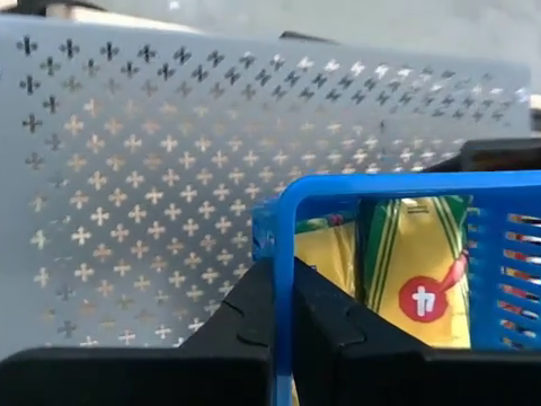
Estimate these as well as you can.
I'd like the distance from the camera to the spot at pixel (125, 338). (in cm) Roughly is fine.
16 cm
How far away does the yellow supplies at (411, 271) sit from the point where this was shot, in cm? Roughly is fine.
13 cm
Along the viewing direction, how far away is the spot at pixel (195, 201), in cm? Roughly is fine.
17 cm
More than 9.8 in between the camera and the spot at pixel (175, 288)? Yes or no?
no
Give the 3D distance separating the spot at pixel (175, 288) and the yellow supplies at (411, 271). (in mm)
99 mm
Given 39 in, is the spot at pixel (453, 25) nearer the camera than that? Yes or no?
yes
